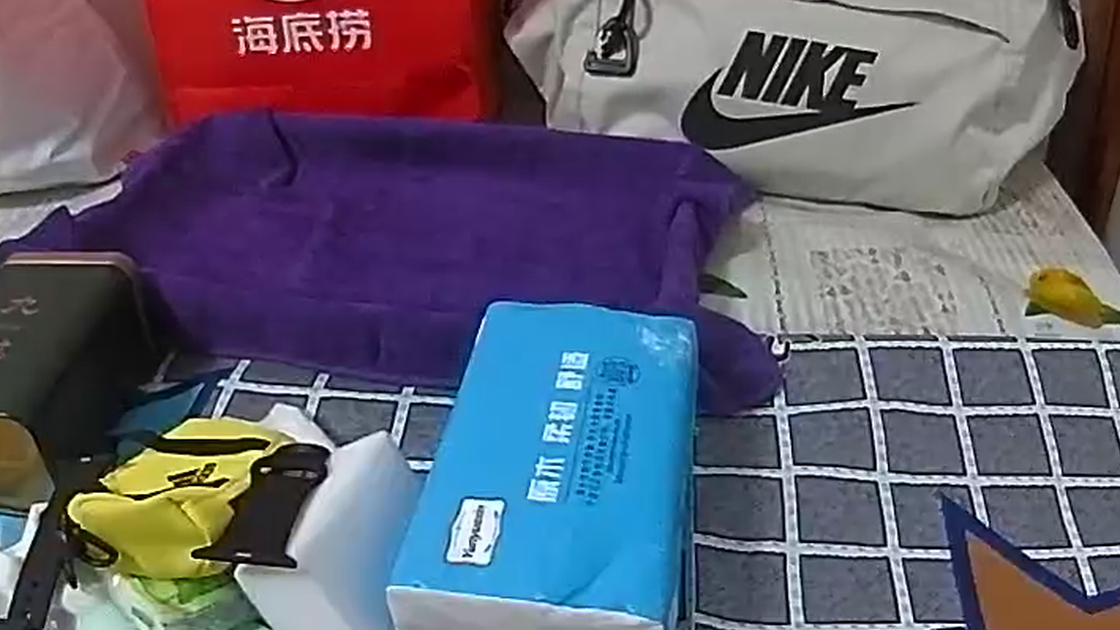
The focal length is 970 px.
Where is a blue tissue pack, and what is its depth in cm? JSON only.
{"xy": [542, 556], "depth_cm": 29.8}
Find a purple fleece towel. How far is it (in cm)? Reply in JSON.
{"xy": [315, 242], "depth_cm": 55.3}
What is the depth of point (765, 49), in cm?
54.2
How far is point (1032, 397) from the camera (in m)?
0.405
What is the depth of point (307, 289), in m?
0.518
